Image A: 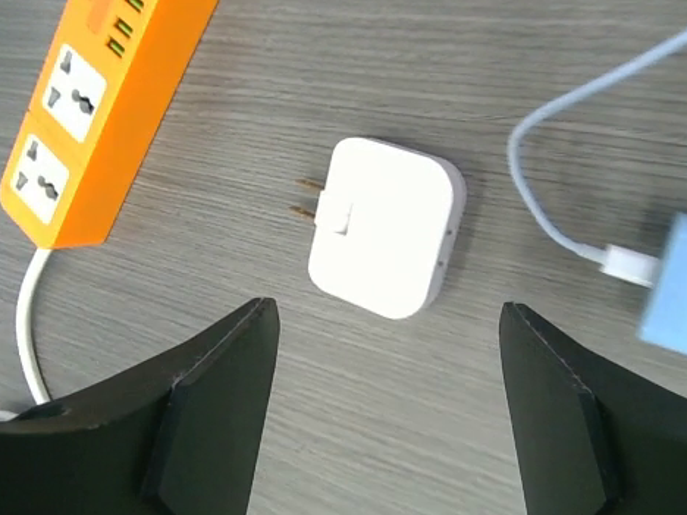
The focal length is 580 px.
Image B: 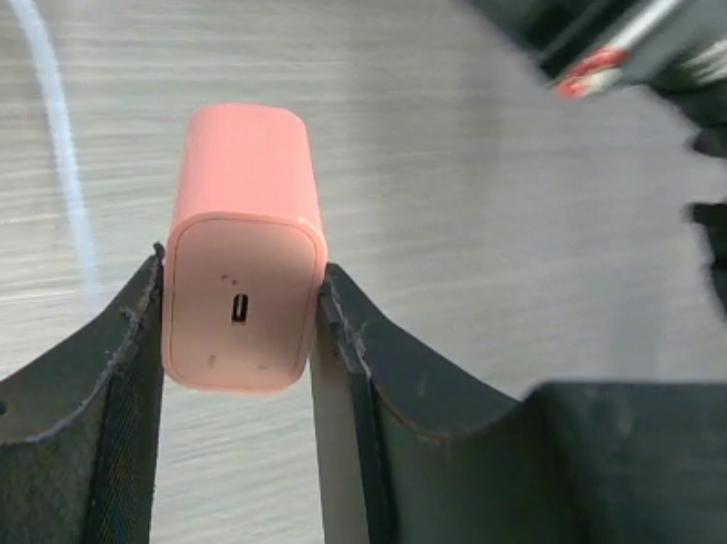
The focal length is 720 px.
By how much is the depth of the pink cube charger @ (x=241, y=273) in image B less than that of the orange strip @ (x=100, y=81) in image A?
12.9 centimeters
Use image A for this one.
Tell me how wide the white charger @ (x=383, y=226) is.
about 5.8 centimeters
